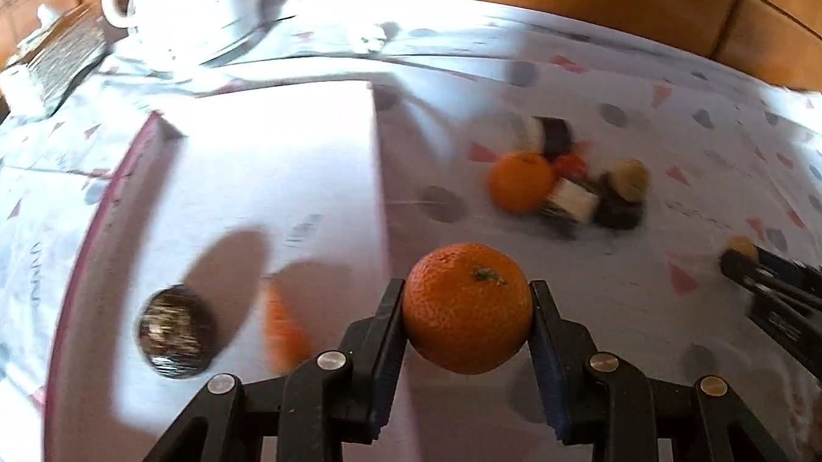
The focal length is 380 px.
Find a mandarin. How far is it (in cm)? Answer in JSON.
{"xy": [467, 307], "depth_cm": 9.4}
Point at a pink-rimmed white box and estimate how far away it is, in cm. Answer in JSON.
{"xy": [225, 192], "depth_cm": 20.9}
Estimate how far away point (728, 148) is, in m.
0.35
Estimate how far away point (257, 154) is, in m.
0.24
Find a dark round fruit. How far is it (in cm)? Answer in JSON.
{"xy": [176, 337], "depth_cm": 11.9}
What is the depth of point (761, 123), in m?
0.38
